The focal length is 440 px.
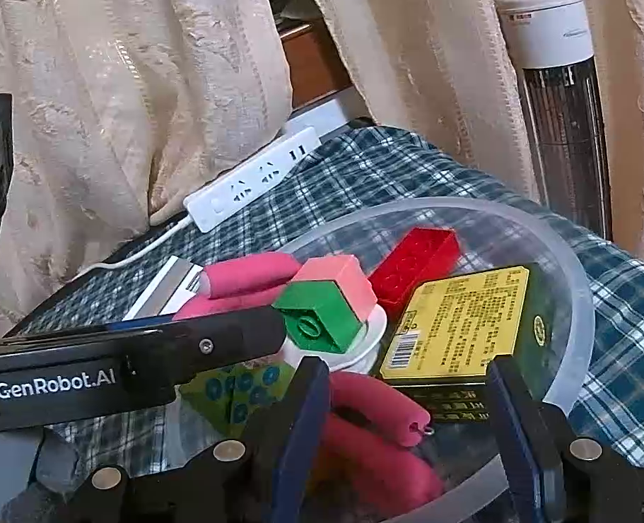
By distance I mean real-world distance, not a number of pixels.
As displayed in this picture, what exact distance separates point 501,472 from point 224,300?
0.151 meters

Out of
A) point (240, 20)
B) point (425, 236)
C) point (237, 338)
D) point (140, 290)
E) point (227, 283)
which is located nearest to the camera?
point (237, 338)

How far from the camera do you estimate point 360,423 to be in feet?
0.534

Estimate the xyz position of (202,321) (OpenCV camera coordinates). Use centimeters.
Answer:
(-4.1, 2.0, 14.3)

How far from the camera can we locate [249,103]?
46.6cm

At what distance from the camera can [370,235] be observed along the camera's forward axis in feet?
0.992

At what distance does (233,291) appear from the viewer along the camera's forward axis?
0.714 feet

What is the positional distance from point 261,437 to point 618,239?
0.982m

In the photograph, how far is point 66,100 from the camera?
441 millimetres

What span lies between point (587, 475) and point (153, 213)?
23.67 inches

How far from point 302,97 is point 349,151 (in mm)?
142

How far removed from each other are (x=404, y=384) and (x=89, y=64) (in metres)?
0.527

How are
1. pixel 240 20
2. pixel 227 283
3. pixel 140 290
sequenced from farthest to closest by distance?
pixel 140 290
pixel 240 20
pixel 227 283

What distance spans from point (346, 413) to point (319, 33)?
1.780ft

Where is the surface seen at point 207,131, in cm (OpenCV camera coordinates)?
(-13.1, -14.1, 45.9)

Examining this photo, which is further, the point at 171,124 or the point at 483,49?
the point at 171,124

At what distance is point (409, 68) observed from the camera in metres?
0.554

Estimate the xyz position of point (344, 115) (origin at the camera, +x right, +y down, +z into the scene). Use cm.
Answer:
(2.9, -21.7, 62.7)

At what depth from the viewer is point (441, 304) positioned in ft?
0.623

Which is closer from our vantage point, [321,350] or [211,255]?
[321,350]

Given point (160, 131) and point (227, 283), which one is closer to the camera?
point (227, 283)

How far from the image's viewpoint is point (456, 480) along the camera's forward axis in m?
0.154

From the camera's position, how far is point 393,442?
14.2 centimetres
